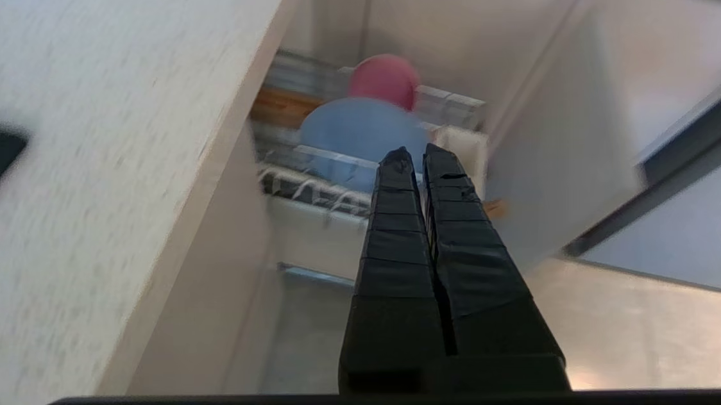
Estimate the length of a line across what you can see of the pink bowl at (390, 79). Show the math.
Physical size ≈ 10.3 cm
Endpoints: (354, 71), (417, 86)
Apparent size = √((417 − 354)² + (86 − 71)²) = 65 px
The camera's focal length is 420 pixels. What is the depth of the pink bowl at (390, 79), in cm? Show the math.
Depth = focal length × physical size ÷ apparent size = 420 × 10.3 ÷ 65 = 66.6 cm
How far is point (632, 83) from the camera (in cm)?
74.9
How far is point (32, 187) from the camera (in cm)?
24.5
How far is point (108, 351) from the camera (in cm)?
21.3
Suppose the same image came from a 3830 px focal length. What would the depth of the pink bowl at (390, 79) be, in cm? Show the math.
Depth = focal length × physical size ÷ apparent size = 3830 × 10.3 ÷ 65 = 606.9 cm
